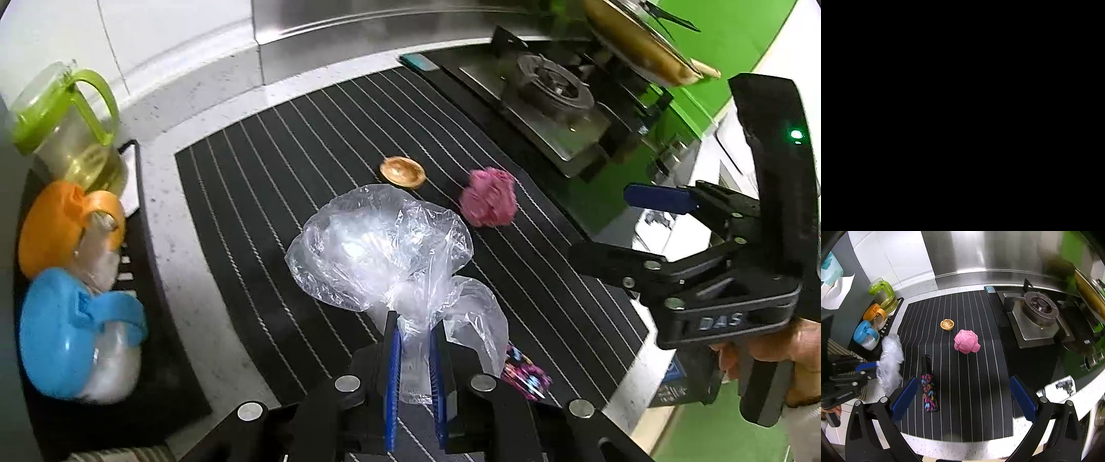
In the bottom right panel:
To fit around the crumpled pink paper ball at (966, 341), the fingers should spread 48 mm.
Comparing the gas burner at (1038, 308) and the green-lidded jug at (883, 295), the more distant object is the green-lidded jug.
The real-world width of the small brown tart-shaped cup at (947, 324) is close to 36 mm.
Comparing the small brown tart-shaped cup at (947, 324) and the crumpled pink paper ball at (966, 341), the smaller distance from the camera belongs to the crumpled pink paper ball.
